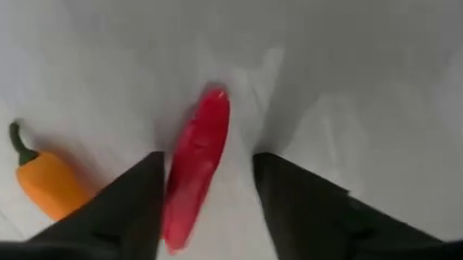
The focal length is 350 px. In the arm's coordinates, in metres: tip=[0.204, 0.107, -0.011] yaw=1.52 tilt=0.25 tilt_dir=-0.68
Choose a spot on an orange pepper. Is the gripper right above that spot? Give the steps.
Orange pepper: at (47, 182)
Spot straight below the gripper: (217, 170)
Error right in the picture ≈ -0.051 m
Error up in the picture ≈ -0.002 m
Picture right, in the arm's axes = (cos(yaw), sin(yaw)) = (cos(1.52), sin(1.52)) = (0.051, 0.999)
Picture up, in the arm's axes = (-sin(yaw), cos(yaw)) = (-0.999, 0.051)
Move = error right × picture right + error up × picture up = -0.051 × (0.051, 0.999) + (-0.002) × (-0.999, 0.051) = (-0.001, -0.051) m
Target = tip + move = (0.204, 0.107) + (-0.001, -0.051) = (0.203, 0.056) m
Distance to move = √((-0.001)² + (-0.051)²) = 0.051 m
Lined up (within 0.02 m)? 0.051 ≥ 0.02, so no
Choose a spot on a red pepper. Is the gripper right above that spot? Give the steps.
Red pepper: at (198, 167)
Spot straight below the gripper: (217, 170)
Error right in the picture ≈ -0.004 m
Error up in the picture ≈ 0.009 m
Picture right, in the arm's axes = (cos(yaw), sin(yaw)) = (cos(1.52), sin(1.52)) = (0.051, 0.999)
Picture up, in the arm's axes = (-sin(yaw), cos(yaw)) = (-0.999, 0.051)
Move = error right × picture right + error up × picture up = -0.004 × (0.051, 0.999) + 0.009 × (-0.999, 0.051) = (-0.009, -0.004) m
Target = tip + move = (0.204, 0.107) + (-0.009, -0.004) = (0.195, 0.103) m
Distance to move = √((-0.009)² + (-0.004)²) = 0.010 m
Lined up (within 0.02 m)? 0.010 < 0.02, so yes
